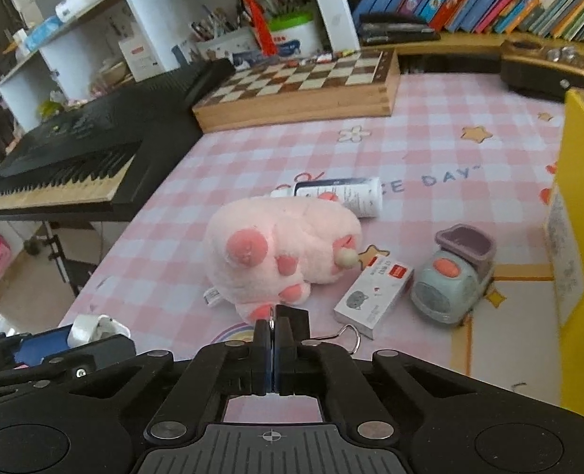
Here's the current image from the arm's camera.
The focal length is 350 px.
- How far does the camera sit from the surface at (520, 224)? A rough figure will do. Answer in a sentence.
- The camera sees the surface at (520, 224) at a depth of 24 centimeters.
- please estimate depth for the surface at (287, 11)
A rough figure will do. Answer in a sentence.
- The camera is separated from the surface at (287, 11) by 63 centimeters.
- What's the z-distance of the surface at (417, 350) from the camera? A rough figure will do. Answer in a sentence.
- From the lens, the surface at (417, 350) is about 20 centimeters away.
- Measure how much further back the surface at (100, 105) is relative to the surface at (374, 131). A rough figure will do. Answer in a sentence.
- The depth gap between the surface at (374, 131) and the farther surface at (100, 105) is 33 centimeters.
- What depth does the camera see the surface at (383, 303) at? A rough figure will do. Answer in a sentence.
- Seen from the camera, the surface at (383, 303) lies at a depth of 22 centimeters.
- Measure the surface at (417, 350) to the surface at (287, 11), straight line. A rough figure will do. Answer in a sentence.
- The surface at (287, 11) lies at a distance from the surface at (417, 350) of about 70 centimeters.
